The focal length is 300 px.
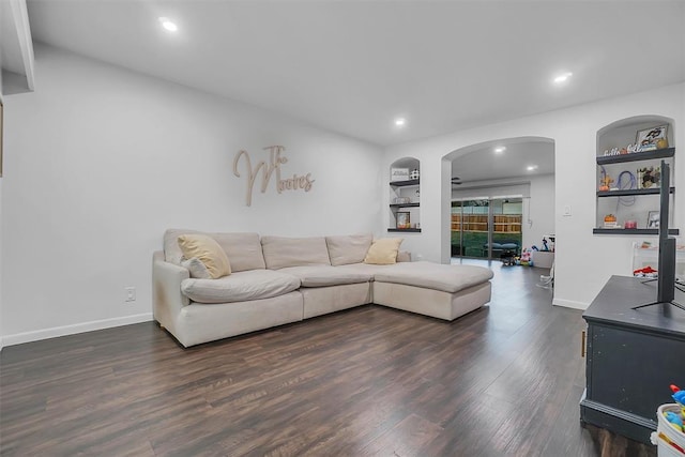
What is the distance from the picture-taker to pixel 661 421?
1146 mm

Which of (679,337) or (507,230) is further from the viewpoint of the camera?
(507,230)

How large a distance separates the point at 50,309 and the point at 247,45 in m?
2.82

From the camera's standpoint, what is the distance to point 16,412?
157 centimetres

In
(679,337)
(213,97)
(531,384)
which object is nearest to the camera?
(679,337)

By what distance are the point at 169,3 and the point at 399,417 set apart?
118 inches

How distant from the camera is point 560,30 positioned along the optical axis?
232cm

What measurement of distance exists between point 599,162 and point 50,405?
5.35m

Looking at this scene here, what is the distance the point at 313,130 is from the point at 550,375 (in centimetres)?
404

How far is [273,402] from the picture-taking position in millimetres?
1681

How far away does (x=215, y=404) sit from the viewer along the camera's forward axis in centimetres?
166

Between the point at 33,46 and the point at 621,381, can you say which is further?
the point at 33,46

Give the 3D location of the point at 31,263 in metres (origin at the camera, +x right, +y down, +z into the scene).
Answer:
(-2.58, 0.29, 2.51)

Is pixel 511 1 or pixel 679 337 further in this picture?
pixel 511 1

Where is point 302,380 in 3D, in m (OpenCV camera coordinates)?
(-0.26, 0.97, 1.94)

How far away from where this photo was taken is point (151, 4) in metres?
2.11

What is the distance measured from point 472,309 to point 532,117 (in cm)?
274

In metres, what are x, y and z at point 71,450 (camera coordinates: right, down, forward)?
(-1.18, 0.97, 1.32)

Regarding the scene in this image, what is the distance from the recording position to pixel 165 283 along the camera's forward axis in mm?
2709

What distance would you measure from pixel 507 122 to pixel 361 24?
2994 mm

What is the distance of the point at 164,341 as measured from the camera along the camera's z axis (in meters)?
2.55

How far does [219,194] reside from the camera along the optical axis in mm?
3596

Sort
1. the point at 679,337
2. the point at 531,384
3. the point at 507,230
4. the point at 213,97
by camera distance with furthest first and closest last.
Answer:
the point at 507,230, the point at 213,97, the point at 531,384, the point at 679,337
